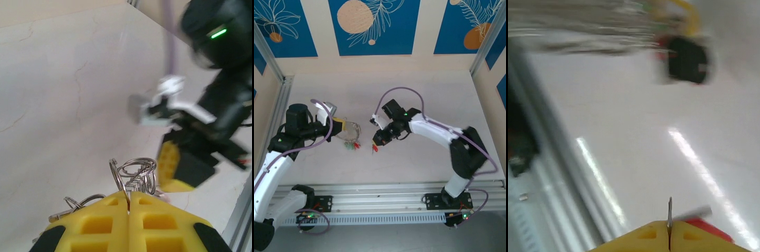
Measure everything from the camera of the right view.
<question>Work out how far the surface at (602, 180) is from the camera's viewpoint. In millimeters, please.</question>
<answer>Its depth is about 278 mm.</answer>
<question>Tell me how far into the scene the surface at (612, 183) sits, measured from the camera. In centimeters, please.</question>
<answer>I'd estimate 26.9 cm.</answer>
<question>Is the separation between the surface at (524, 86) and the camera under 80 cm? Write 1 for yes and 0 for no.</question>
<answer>1</answer>
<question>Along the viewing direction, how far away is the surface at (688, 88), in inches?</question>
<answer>It's roughly 8.4 in from the lens.</answer>
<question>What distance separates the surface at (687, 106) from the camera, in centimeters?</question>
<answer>That's 21.4 cm.</answer>
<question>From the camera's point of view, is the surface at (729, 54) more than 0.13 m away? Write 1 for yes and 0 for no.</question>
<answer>1</answer>
